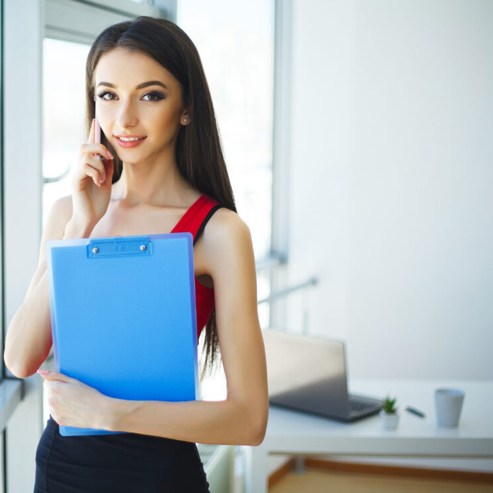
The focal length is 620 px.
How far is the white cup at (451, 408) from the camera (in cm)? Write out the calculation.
Edges: (449, 388), (449, 429)
Actual span ≈ 12.9 cm
Span in the image = 429 − 388 = 41 px
Depth = focal length × actual span / span in the image = 620 × 12.9 / 41 = 195.1 cm
